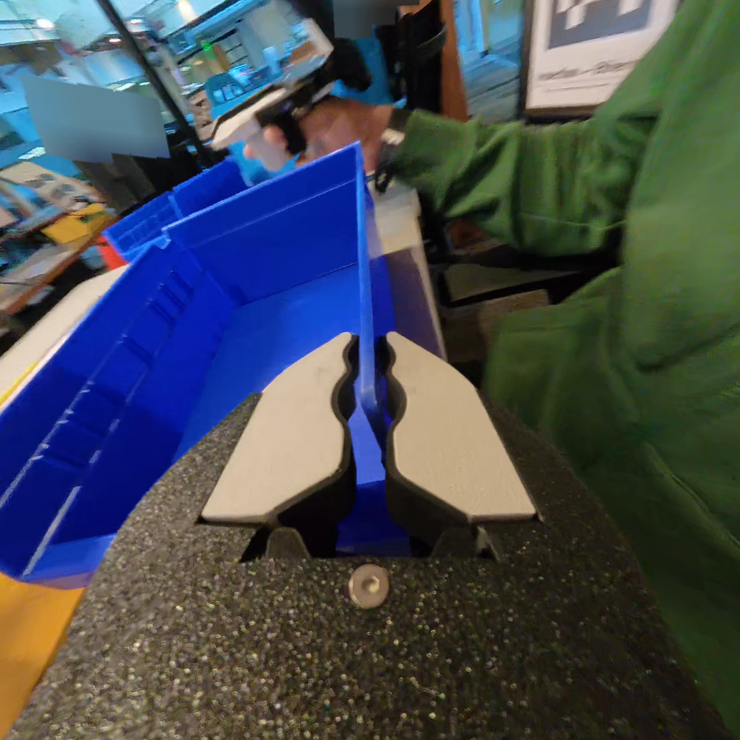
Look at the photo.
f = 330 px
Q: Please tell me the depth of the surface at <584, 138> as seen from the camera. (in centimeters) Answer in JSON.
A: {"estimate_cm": 32.8}
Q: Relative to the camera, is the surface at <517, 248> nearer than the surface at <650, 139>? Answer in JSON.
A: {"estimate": false}
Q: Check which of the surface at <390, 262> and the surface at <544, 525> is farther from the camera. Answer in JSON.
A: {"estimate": "surface at <390, 262>"}
